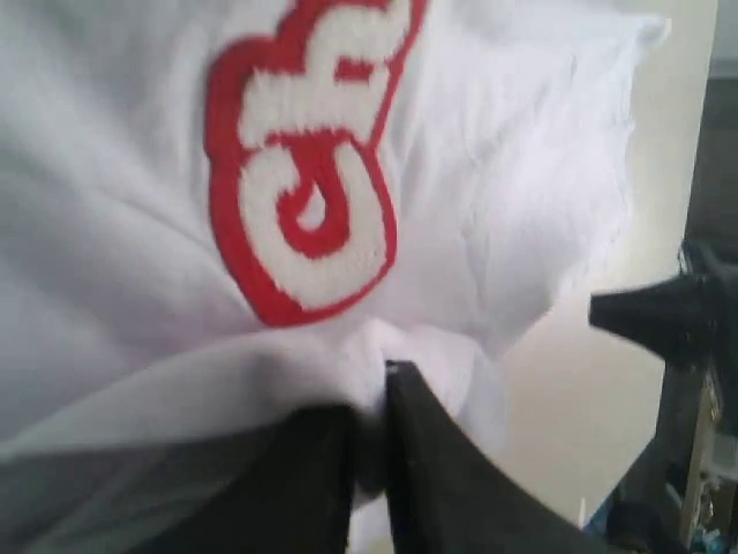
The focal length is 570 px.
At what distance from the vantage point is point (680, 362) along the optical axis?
0.385 m

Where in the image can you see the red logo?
[307, 196]

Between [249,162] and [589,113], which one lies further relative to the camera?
[589,113]

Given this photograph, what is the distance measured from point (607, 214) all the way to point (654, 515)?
134.4 centimetres

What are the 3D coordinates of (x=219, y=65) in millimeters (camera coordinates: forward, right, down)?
(168, -43, -55)

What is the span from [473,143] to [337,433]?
0.245m

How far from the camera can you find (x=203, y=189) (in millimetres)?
172

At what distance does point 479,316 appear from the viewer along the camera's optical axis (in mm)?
341

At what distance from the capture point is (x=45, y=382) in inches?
5.74

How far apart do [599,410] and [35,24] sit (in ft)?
2.103

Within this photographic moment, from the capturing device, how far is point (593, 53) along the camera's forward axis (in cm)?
44.3

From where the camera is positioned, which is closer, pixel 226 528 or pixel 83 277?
pixel 226 528

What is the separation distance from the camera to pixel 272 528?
0.204 feet

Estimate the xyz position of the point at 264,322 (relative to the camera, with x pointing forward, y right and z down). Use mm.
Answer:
(197, -36, 25)

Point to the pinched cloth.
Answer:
[376,359]

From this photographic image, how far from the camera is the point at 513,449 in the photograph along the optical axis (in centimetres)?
44.3

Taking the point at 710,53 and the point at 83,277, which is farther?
the point at 710,53

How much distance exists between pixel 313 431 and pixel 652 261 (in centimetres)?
75.3

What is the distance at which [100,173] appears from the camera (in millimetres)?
148
